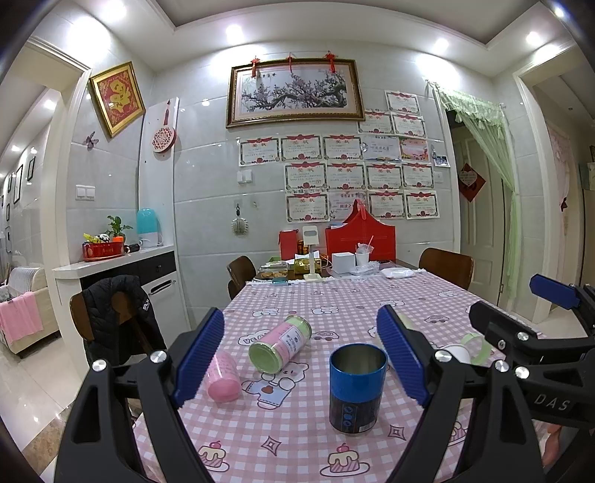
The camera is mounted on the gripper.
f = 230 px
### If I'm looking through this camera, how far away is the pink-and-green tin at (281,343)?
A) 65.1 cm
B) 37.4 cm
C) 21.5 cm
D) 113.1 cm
B

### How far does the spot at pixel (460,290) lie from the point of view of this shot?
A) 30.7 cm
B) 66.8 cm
B

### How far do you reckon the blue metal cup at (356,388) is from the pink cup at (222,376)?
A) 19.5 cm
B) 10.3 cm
A

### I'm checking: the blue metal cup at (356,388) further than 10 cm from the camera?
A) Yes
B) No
A

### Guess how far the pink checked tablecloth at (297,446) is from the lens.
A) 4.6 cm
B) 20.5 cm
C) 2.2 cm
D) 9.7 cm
B

